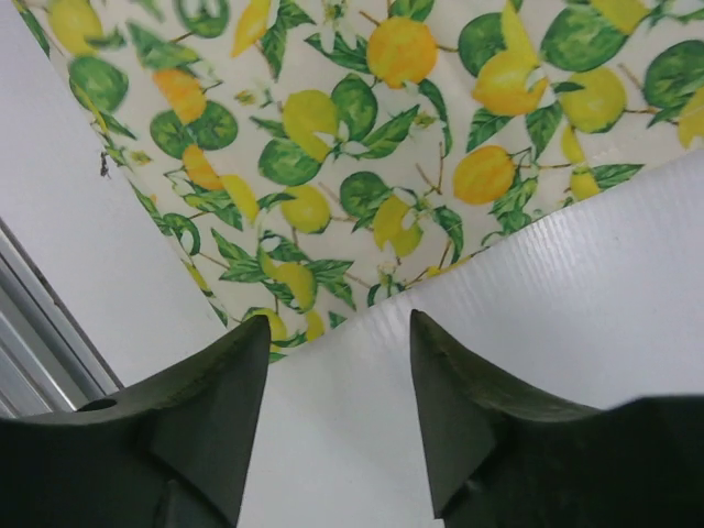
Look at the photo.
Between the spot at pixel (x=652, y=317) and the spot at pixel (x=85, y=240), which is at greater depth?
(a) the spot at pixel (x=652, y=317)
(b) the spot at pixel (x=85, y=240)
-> (b)
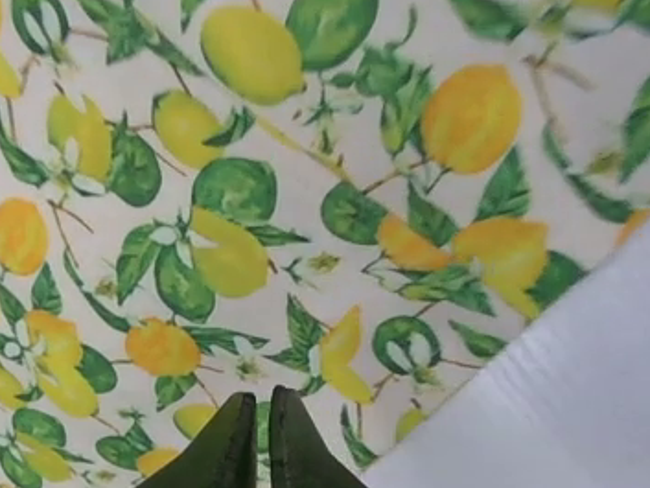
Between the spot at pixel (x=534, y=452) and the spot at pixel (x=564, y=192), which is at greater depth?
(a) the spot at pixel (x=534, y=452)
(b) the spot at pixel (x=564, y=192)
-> (a)
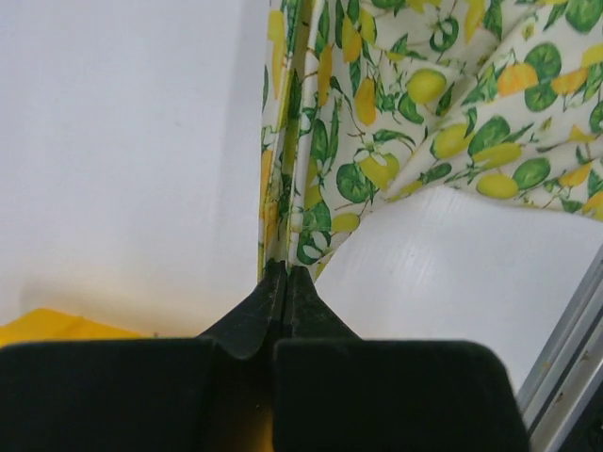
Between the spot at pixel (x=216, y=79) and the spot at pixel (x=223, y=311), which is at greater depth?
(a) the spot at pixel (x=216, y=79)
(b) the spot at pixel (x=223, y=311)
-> (b)
